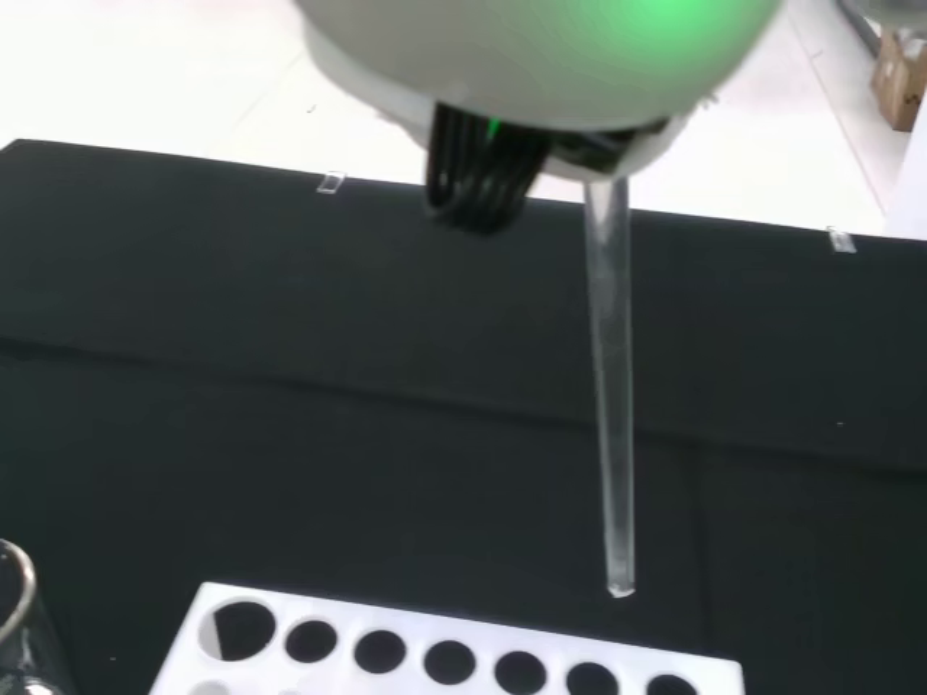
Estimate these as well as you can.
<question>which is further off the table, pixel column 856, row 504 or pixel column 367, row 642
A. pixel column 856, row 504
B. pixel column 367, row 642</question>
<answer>B.</answer>
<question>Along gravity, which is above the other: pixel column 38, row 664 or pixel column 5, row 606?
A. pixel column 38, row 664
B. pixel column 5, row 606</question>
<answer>B.</answer>
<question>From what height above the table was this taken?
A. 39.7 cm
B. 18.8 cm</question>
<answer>A.</answer>
